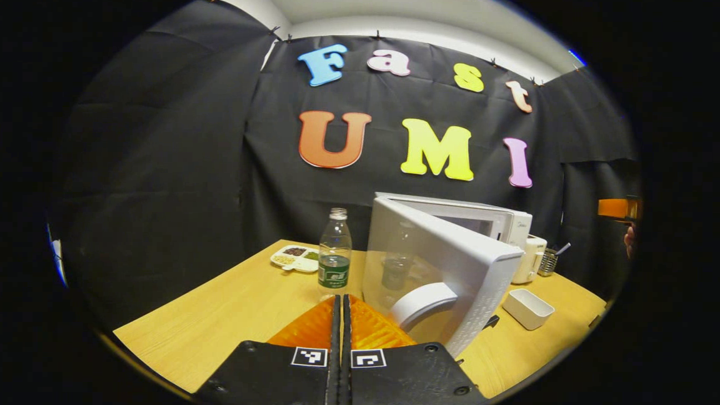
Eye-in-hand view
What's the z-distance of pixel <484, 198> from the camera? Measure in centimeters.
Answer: 77.4 centimeters
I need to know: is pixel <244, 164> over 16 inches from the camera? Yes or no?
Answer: yes
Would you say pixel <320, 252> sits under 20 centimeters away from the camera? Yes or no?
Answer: no
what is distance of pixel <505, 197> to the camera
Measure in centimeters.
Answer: 76.2 centimeters
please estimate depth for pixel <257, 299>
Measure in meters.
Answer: 0.309 meters
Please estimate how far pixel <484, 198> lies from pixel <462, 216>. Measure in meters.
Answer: 0.536 meters
